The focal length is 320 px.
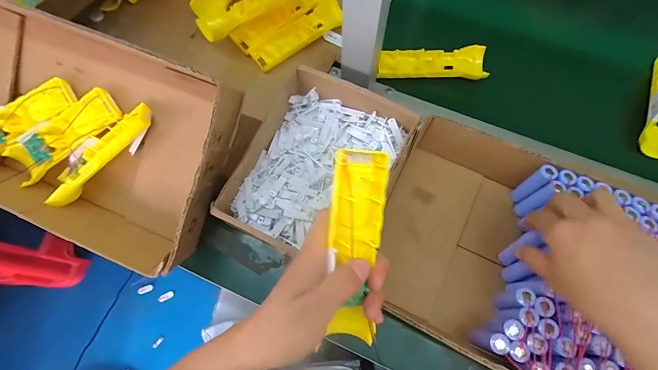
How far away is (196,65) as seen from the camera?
488mm

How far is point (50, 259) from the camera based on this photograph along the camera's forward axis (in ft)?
3.466

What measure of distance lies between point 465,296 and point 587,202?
0.160m

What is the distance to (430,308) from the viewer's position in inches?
14.74

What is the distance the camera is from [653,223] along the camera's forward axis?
33.0 centimetres

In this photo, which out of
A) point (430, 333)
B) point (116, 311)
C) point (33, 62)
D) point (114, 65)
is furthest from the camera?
point (116, 311)

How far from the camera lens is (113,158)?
0.393m

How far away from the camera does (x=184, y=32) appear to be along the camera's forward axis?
51.1cm

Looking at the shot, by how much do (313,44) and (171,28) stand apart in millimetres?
238

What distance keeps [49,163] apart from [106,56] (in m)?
0.160

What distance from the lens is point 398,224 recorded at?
41.3 centimetres

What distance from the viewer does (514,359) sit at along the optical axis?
301mm

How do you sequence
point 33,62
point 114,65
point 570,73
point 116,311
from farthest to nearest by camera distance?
1. point 116,311
2. point 570,73
3. point 33,62
4. point 114,65

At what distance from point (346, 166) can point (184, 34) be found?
16.37 inches

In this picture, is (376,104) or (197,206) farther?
(376,104)

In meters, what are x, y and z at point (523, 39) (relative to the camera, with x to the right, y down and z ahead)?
(0.473, -0.355, 0.783)

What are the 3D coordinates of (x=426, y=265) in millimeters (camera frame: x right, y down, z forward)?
(119, 98, 393)

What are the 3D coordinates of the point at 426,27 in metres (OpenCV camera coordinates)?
(0.246, -0.400, 0.815)

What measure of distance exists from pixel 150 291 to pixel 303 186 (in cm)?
101.2

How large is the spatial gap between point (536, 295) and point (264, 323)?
266mm

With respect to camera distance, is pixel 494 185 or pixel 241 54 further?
pixel 241 54

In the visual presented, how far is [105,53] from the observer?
38.4 centimetres

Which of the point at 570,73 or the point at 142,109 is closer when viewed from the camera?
the point at 142,109
